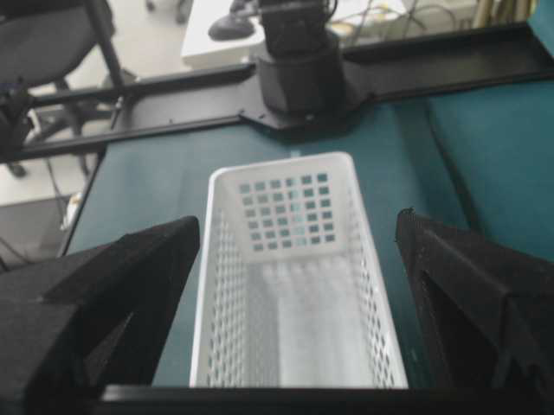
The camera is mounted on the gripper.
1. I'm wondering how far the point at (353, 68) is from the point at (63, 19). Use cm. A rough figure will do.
157 centimeters
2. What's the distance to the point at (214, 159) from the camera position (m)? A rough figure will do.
0.76 meters
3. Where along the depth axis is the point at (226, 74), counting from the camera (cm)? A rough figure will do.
93 centimeters
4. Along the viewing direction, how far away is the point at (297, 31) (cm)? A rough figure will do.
74 centimeters
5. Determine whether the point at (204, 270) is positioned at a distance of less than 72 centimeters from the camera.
Yep
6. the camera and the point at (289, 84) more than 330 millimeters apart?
Yep
